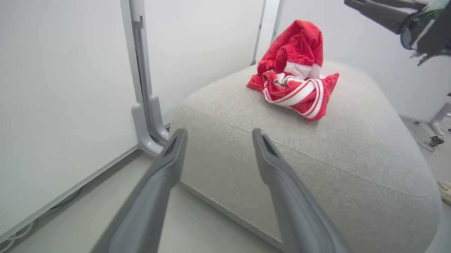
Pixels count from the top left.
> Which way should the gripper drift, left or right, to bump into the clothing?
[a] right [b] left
a
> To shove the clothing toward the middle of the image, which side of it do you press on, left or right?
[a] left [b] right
b
